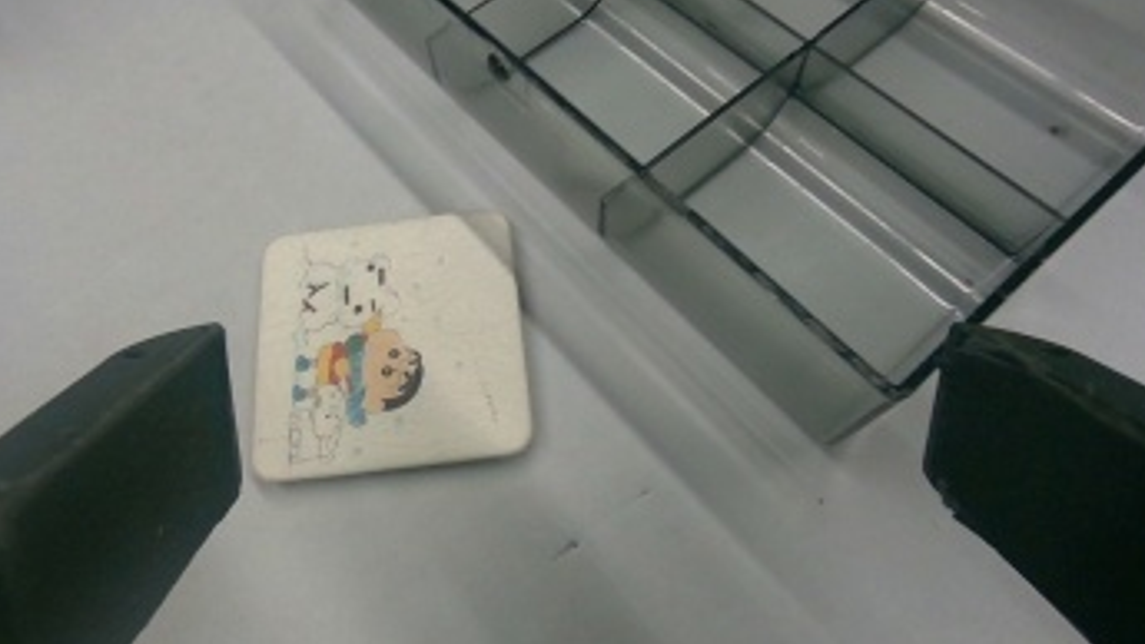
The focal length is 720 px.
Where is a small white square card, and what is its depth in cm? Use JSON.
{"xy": [393, 370], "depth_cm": 15.3}
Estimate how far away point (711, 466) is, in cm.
14.4
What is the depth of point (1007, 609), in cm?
12.9
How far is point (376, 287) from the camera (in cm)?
16.2
